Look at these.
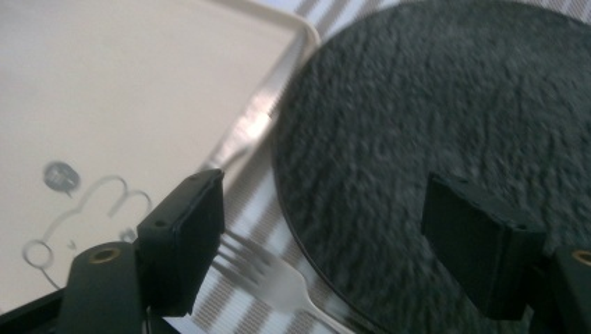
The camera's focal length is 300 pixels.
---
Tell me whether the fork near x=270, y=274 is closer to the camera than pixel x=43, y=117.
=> yes
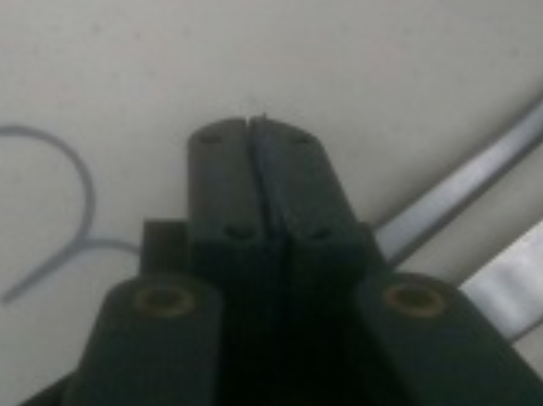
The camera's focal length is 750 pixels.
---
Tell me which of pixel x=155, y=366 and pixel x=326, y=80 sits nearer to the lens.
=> Pixel x=155, y=366 sits closer.
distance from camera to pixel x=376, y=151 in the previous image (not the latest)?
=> Estimated at 0.174m.
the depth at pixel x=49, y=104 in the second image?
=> Somewhere near 0.114m.
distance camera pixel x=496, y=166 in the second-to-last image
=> 0.164m or so.
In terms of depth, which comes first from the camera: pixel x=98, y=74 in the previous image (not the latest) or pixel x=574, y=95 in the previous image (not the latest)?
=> Pixel x=574, y=95 in the previous image (not the latest), I think.
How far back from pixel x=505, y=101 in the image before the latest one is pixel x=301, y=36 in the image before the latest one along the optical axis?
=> It's 0.040m deeper.
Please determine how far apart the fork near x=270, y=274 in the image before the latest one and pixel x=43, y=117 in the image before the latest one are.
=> Roughly 0.209m in a straight line.
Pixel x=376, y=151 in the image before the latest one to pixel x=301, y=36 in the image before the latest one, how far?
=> The distance is about 0.103m.
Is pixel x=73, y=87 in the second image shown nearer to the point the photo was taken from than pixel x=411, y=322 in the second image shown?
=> no
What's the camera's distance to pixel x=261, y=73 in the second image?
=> The camera is 0.115m from pixel x=261, y=73 in the second image.
